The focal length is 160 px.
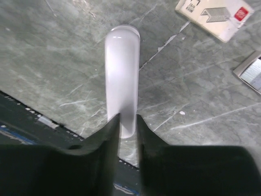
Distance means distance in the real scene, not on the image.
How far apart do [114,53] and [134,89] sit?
0.113 feet

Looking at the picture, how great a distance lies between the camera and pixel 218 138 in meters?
0.239

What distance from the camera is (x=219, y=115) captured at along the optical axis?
213 mm

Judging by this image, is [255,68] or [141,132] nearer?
[141,132]

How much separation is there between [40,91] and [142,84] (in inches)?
4.99

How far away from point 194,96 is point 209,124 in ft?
0.186

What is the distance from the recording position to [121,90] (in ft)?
0.449

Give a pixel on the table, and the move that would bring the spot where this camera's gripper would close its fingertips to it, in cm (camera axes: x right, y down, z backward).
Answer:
(49,53), offset (-8.4, -6.5, -2.0)

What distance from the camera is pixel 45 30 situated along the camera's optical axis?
0.156 m

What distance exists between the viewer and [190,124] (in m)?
0.223

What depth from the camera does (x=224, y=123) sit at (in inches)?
8.71

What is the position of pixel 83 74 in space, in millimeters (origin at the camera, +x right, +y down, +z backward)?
(-57, -25, -183)

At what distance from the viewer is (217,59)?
16.9cm

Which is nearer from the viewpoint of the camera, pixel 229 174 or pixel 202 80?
pixel 229 174

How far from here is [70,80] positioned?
0.188 metres

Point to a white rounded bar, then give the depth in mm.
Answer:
[121,81], 134 mm

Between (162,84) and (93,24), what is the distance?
0.097m

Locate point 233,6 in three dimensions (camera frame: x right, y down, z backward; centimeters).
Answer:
(8.0, -7.2, -12.7)

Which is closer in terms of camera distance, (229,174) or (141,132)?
(229,174)
